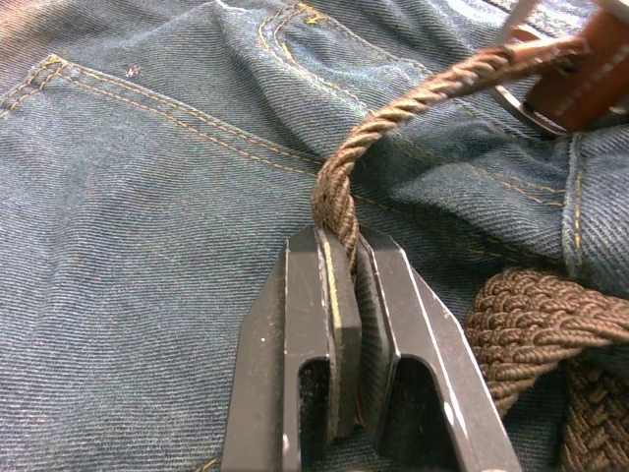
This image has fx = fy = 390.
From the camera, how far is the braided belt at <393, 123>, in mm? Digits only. 78
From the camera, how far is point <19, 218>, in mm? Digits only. 120
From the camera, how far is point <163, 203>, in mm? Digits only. 124
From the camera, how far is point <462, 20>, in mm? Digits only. 159
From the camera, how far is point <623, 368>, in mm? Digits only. 69
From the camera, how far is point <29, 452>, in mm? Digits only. 85
